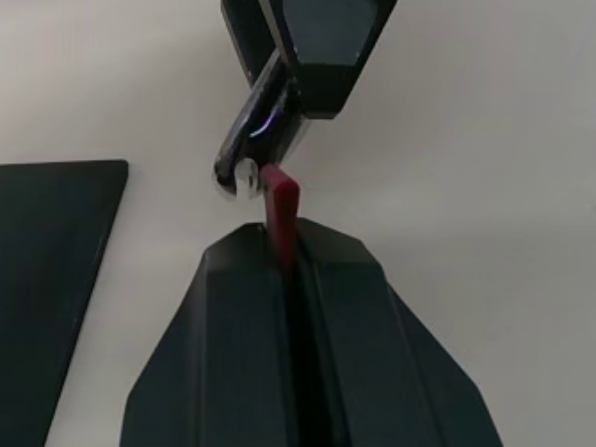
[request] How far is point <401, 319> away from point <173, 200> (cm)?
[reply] approx 12.5 centimetres
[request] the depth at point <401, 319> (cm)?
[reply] I'd estimate 7.4 centimetres.
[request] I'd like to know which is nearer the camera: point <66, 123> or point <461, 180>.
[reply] It's point <461, 180>.
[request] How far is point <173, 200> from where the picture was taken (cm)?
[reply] That's 19.0 centimetres.
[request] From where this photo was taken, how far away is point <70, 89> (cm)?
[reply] The depth is 22.5 centimetres.
